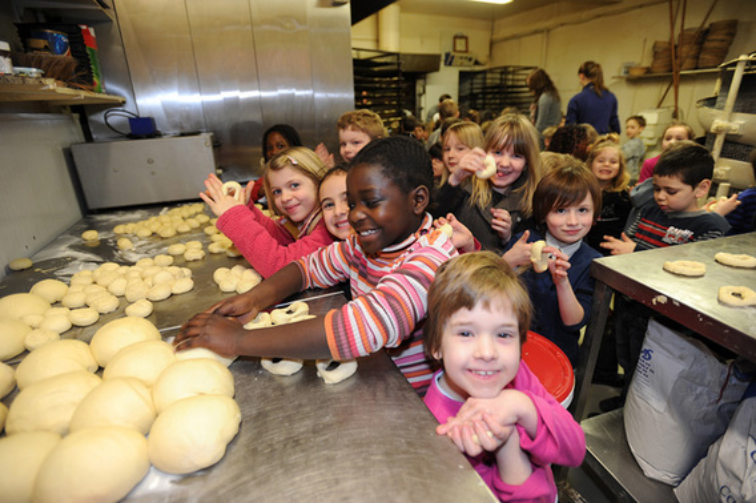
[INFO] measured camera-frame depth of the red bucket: 1.045 meters
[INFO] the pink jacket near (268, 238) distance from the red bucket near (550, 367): 0.781 meters
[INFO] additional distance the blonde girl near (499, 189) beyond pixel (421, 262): 0.700 meters
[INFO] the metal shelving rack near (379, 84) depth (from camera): 3.867 meters
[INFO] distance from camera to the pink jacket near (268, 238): 1.185 meters
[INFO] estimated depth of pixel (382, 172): 0.882 meters
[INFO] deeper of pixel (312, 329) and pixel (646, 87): pixel (646, 87)
